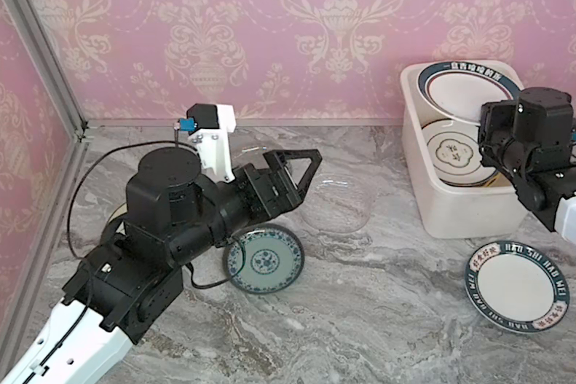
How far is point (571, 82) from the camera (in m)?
1.19
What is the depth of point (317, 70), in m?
1.16
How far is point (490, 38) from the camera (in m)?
1.10
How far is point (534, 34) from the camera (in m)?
1.09
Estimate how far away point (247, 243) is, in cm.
103.3
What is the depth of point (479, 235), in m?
1.04
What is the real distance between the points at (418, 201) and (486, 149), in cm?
30.2
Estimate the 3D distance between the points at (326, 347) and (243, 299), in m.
0.17
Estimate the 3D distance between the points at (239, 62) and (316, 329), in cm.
57.3
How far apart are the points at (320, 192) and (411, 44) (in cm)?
35.8
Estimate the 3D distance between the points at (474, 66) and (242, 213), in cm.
56.1
